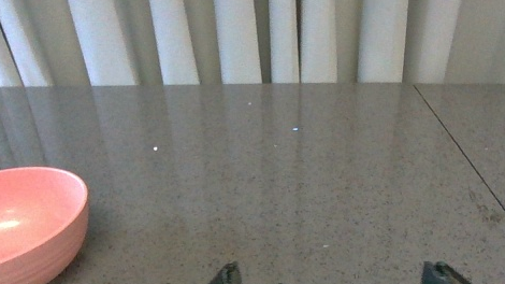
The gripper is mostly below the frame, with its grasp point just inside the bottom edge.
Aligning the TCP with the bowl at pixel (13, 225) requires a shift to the left.
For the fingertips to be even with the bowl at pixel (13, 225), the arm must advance 0.215 meters.
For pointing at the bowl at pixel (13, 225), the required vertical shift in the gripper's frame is down.
